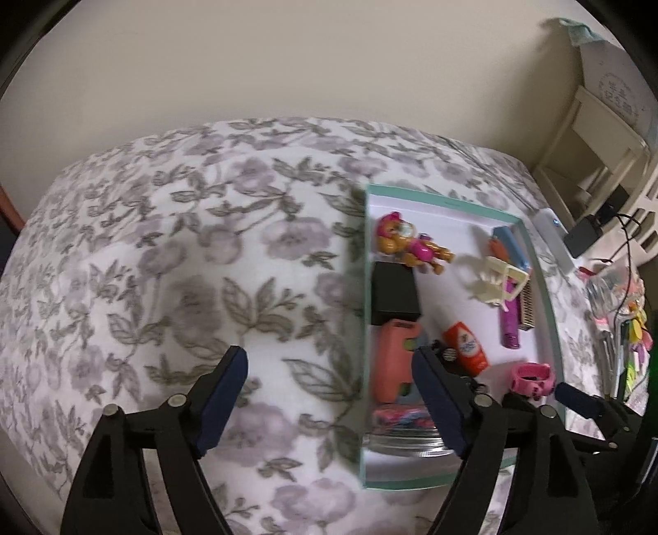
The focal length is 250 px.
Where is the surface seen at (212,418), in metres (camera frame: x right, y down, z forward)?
(-0.038, 0.044, 0.068)

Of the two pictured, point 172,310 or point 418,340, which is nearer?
point 418,340

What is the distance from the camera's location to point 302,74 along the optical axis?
1.083ft

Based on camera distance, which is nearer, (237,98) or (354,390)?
(354,390)

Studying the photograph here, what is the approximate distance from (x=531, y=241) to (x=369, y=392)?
281 mm

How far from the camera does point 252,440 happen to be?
0.170 m

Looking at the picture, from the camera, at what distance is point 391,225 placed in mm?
232

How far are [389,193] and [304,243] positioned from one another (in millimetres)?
114

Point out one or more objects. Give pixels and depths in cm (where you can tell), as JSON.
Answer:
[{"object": "tray", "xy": [439, 291], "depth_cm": 23.8}, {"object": "watch", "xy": [532, 376]}]

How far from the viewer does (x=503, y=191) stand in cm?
34.0

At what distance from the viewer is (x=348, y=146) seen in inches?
13.75

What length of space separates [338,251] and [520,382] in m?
0.222

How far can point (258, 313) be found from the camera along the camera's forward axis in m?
0.222

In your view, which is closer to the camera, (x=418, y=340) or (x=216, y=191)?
(x=418, y=340)

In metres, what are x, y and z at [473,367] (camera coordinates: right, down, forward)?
(0.126, 0.073, 0.184)

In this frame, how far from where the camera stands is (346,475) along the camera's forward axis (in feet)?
0.523

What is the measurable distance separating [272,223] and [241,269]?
0.213 feet

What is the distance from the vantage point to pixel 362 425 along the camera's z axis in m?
0.180
